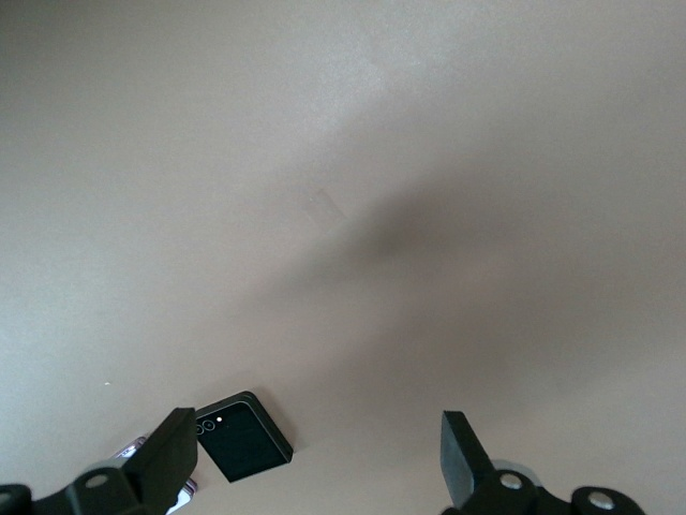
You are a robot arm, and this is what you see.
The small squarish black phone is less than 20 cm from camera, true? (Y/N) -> N
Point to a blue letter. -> I can't spot any blue letter.
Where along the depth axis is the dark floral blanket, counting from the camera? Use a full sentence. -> I can't find the dark floral blanket in this picture.
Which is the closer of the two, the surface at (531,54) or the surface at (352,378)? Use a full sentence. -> In the comparison between the surface at (531,54) and the surface at (352,378), the closer to the camera is the surface at (531,54).
